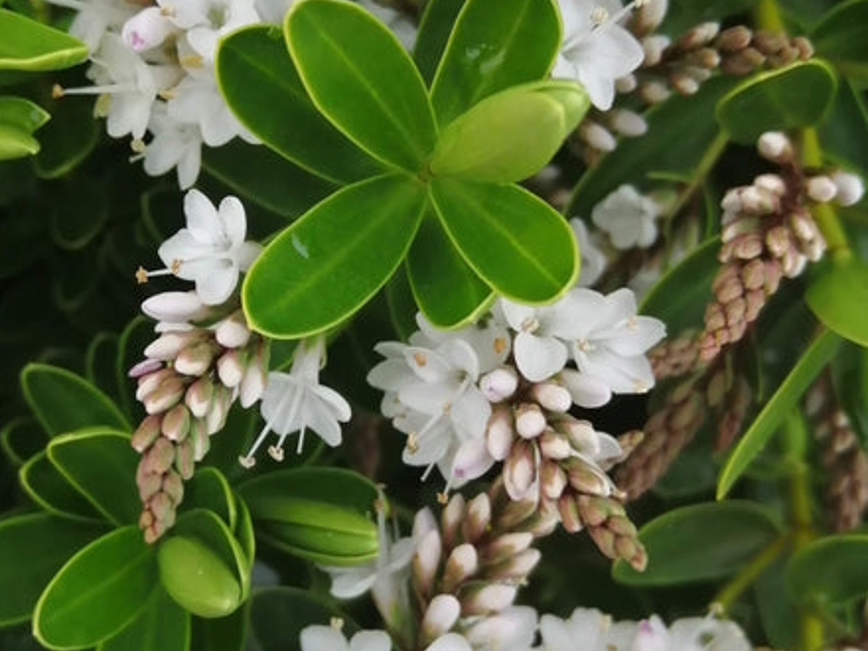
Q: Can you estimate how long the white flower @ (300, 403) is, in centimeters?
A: roughly 2.0 cm
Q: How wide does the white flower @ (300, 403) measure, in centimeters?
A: roughly 1.3 cm
